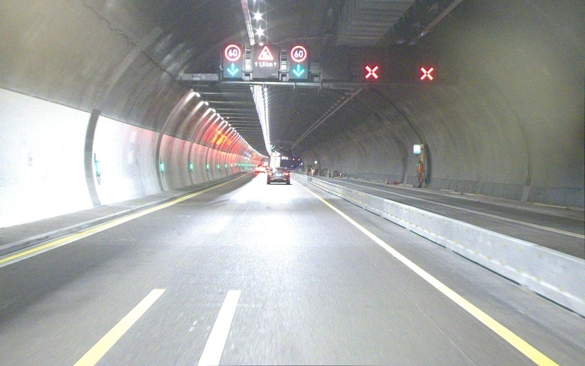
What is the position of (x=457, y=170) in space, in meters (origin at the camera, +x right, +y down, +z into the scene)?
(10.33, -0.53, 64.77)

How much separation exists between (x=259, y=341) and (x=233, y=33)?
118ft

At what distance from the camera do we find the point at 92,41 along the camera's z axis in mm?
26993

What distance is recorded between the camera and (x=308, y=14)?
148ft

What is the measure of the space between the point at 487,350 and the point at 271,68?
122ft

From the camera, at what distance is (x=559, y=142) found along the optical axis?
40.4m

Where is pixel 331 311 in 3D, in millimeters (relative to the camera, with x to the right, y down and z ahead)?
(435, 1391, 11098)

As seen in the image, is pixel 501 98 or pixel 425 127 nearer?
pixel 501 98

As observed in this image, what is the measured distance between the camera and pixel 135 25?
29713 mm

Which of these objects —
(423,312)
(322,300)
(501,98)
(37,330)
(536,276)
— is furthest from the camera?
(501,98)

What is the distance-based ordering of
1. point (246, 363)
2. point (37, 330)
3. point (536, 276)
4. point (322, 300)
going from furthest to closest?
point (536, 276) → point (322, 300) → point (37, 330) → point (246, 363)

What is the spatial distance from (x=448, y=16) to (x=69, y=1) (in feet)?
64.5

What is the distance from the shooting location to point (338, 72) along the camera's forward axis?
45.3m

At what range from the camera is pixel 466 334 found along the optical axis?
9606mm

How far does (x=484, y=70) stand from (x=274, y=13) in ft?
31.0

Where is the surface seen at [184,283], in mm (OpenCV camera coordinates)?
(-1369, 1334, 13497)

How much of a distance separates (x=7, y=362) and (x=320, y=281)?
20.5 ft

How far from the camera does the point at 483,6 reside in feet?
117

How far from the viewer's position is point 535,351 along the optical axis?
28.4ft

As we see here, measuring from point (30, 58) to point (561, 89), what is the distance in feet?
68.6

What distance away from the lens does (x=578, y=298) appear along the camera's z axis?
10823mm

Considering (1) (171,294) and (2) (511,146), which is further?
(2) (511,146)

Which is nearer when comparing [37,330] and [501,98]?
[37,330]
